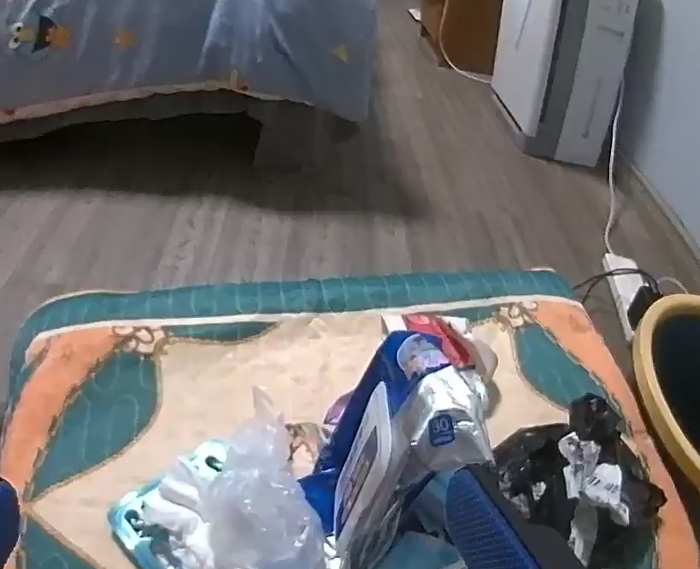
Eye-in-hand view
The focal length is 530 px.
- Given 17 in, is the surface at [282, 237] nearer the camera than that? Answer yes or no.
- no
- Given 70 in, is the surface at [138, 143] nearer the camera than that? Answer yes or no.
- yes
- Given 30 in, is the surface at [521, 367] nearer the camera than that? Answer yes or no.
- yes
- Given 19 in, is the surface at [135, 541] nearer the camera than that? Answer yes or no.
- yes
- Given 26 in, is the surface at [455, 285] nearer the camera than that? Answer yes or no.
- yes
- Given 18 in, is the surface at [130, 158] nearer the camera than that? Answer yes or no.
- no
